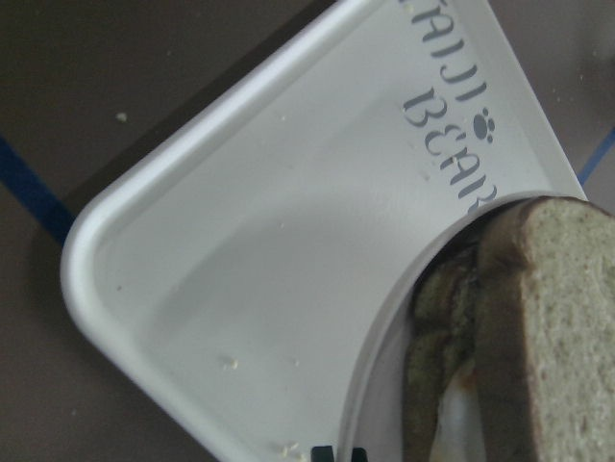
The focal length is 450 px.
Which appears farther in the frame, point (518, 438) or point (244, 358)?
point (244, 358)

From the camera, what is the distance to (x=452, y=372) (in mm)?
154

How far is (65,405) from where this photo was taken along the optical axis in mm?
164

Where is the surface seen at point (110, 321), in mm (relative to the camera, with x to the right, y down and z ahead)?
(-75, 33, 170)

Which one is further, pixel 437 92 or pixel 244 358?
pixel 437 92

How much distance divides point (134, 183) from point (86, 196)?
0.059 ft

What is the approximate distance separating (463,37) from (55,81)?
222 millimetres

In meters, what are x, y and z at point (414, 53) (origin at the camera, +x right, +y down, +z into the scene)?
(0.059, -0.100, 0.249)

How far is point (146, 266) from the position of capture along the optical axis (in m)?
0.178

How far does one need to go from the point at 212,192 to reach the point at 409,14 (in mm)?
152

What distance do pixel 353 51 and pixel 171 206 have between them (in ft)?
0.402

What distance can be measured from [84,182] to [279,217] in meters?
0.082

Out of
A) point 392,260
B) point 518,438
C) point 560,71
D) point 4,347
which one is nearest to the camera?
point 518,438

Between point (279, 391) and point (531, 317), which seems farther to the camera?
point (279, 391)

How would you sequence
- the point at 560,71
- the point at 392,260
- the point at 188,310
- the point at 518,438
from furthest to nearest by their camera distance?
the point at 560,71, the point at 392,260, the point at 188,310, the point at 518,438

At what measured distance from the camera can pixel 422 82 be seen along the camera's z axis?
0.251 metres

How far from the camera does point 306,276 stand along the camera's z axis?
21.3cm

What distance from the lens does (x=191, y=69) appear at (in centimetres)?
18.9

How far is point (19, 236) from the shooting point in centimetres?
15.8

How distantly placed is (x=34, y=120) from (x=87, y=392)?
0.102m

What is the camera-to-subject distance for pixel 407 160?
0.805 ft

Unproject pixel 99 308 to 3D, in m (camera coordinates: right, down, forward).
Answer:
(-0.078, 0.028, 0.167)

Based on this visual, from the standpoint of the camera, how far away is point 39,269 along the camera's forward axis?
161 mm
